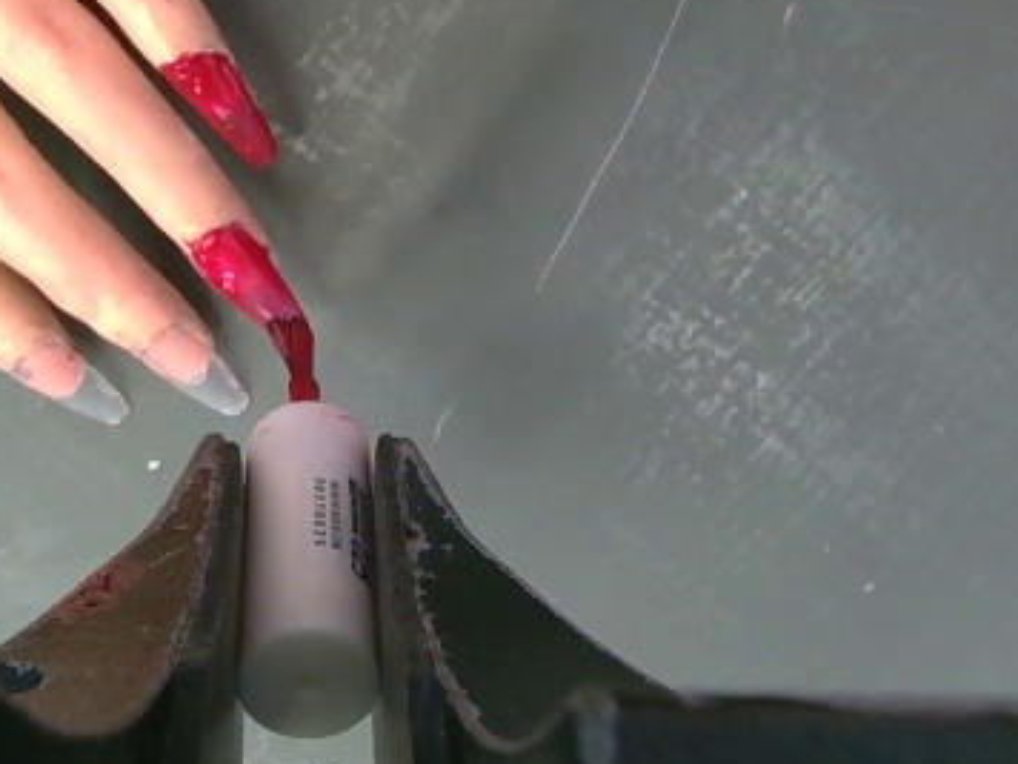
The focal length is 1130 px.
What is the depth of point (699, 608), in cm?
19.8
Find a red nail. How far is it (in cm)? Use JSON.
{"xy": [250, 278], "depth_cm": 17.4}
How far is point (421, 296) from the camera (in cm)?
18.8
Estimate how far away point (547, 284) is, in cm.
18.4
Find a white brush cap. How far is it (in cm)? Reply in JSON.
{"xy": [304, 562], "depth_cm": 11.7}
